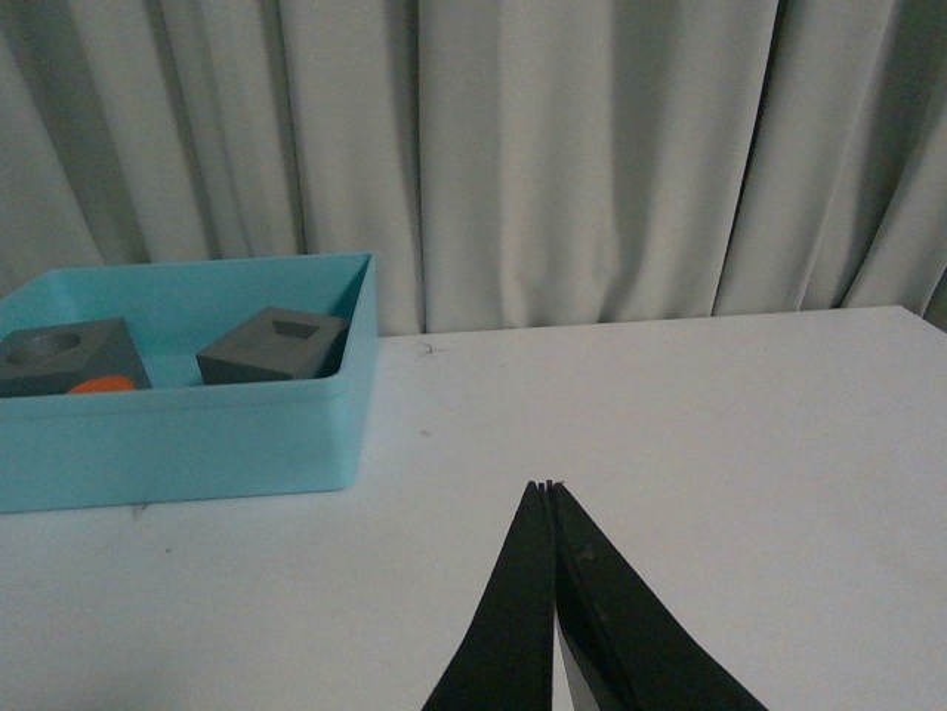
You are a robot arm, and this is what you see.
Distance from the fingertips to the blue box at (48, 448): 17 inches.
